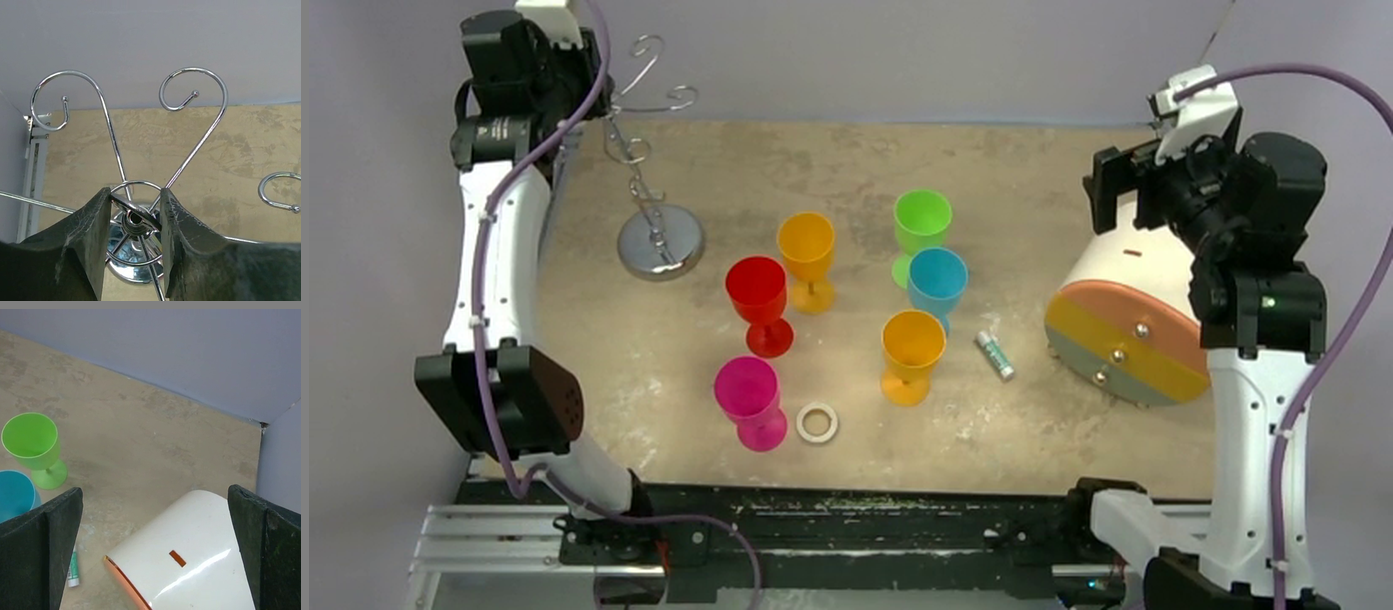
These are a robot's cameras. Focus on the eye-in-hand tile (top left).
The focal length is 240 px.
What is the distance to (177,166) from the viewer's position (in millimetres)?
520

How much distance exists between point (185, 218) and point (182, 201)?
0.407m

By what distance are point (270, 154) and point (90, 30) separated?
17.25 inches

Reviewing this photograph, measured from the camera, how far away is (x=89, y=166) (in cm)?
51.5

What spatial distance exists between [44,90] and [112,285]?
0.495 meters

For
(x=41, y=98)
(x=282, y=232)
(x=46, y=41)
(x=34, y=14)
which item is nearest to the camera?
(x=34, y=14)

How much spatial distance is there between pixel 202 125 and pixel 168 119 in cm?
7.7

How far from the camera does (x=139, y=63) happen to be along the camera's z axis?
0.456 meters

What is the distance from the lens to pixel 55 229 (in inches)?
3.17

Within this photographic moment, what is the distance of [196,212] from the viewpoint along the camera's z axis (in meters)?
0.483

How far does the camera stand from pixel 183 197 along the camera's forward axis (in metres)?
0.494

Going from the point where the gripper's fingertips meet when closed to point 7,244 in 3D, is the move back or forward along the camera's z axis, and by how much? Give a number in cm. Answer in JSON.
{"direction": "back", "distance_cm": 11.5}

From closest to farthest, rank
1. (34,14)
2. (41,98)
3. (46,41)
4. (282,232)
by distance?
(34,14), (46,41), (282,232), (41,98)

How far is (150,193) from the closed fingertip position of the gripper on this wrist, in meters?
0.352

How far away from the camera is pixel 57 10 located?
13.76 inches

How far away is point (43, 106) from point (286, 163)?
55.3 cm

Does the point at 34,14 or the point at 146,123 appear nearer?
the point at 34,14

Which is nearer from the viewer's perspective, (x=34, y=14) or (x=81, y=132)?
(x=34, y=14)

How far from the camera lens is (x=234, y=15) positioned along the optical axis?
382 mm

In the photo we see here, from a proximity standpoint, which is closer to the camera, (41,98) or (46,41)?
(46,41)

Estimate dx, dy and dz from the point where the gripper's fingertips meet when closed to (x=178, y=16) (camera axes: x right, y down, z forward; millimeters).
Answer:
(51, -233, 227)

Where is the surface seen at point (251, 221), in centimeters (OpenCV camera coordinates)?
(19.9, 13.9, 47.8)

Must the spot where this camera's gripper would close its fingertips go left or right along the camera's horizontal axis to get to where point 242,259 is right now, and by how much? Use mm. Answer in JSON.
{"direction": "right", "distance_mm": 21}

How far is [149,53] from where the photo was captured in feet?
1.435

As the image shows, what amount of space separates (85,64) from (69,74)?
0.128 ft

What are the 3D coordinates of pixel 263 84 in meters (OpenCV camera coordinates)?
(0.250, -0.146, 0.536)

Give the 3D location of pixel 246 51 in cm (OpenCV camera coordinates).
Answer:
(17.7, -18.3, 44.7)
